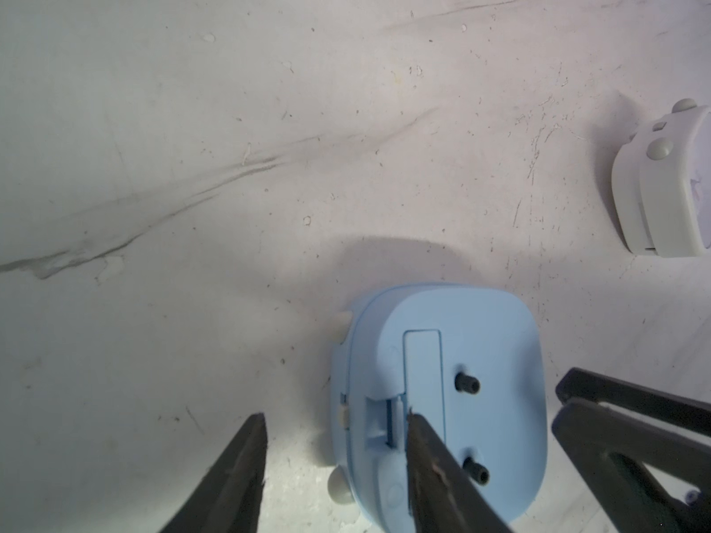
Query: How far should the end effector advance along its axis to be level with the white square clock near (669, 184) in cm? Just the number.
Result: 14
Query: Which way should I jog the tool to line it up with the white square clock near (669, 184), left or right?
Result: right
Query: For alignment with the white square clock near (669, 184), how much vertical motion in the tool frame does the gripper need in cm?
Result: up: 4
